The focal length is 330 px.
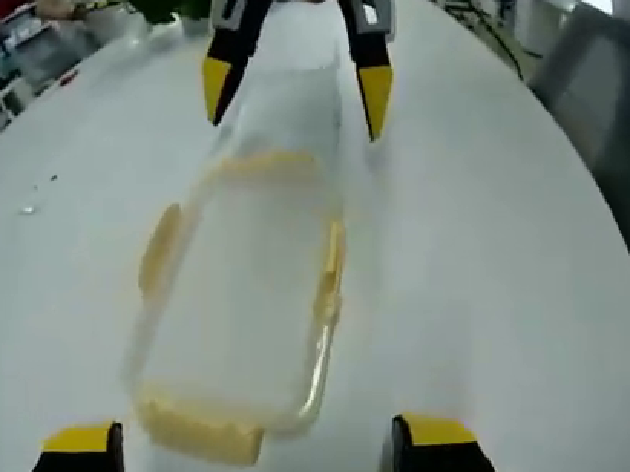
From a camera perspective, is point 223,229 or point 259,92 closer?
point 223,229

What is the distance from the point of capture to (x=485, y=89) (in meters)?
0.328

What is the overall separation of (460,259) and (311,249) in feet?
0.299

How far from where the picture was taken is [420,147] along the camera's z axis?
0.830 feet

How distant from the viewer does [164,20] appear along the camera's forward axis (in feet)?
2.000

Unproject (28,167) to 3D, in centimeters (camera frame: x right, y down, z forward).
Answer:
(-42.1, -12.1, 34.3)

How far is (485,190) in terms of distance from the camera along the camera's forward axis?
8.61 inches

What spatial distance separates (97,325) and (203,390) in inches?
3.53

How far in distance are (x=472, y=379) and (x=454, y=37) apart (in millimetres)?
568

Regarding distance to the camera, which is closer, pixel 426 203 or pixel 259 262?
pixel 259 262

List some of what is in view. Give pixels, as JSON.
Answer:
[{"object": "clear container", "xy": [238, 302]}]

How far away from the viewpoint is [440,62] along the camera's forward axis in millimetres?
380

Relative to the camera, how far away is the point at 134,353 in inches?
6.13

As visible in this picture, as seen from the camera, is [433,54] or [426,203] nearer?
[426,203]

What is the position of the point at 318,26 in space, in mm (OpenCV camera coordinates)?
(23, -393, 522)

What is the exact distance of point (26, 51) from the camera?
67.07 inches

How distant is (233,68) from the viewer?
0.620ft

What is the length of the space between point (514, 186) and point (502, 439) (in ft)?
0.597
